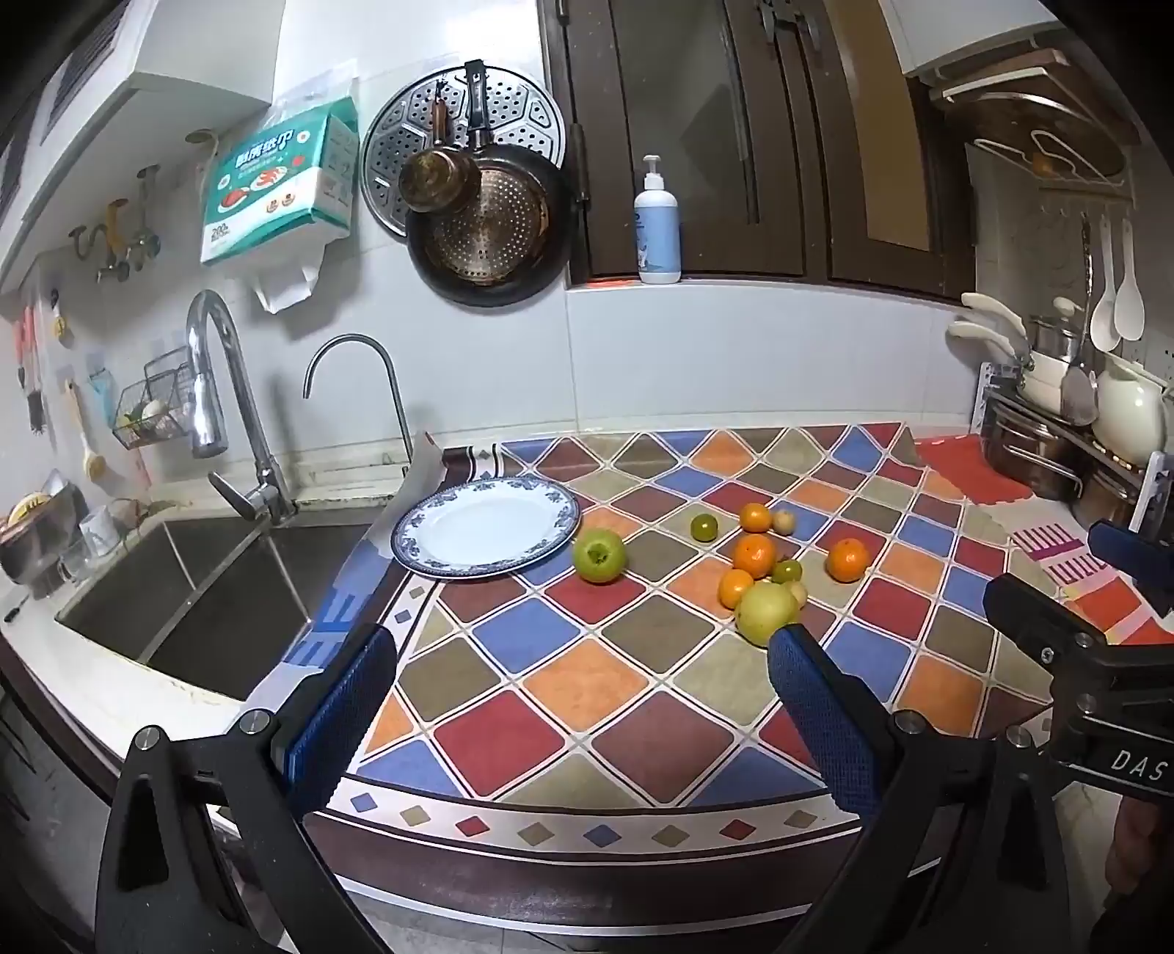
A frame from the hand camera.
Which way does the yellow-green apple near (765, 611) travel if it's shoved inward, toward the photo's middle, right or left?
Answer:
left
If a marble started at the yellow-green apple near (765, 611) and rolled straight toward the left edge of the photo, would it cross the photo's centre line?
Answer:
yes
